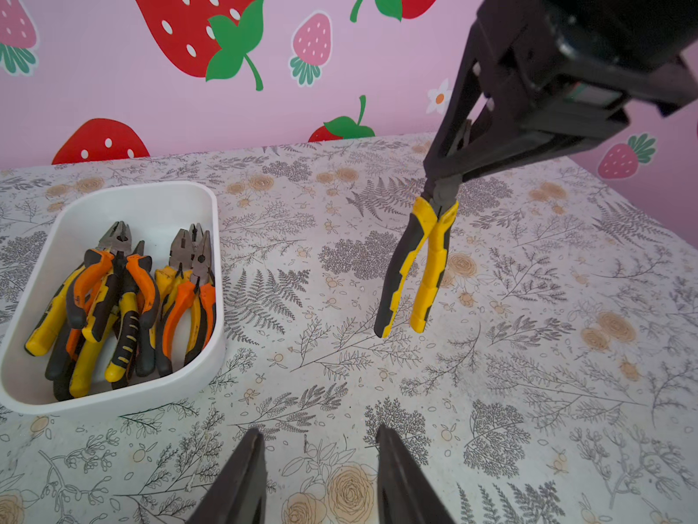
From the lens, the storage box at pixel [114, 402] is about 200mm away.
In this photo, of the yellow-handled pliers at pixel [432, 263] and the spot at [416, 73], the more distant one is the spot at [416, 73].
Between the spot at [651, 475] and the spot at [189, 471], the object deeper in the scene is the spot at [651, 475].
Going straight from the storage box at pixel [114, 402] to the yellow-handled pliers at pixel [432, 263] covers 252mm.
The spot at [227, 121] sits 515mm from the camera.
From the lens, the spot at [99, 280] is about 259mm away.
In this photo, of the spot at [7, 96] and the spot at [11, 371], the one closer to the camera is the spot at [11, 371].
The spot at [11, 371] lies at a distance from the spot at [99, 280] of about 87mm.
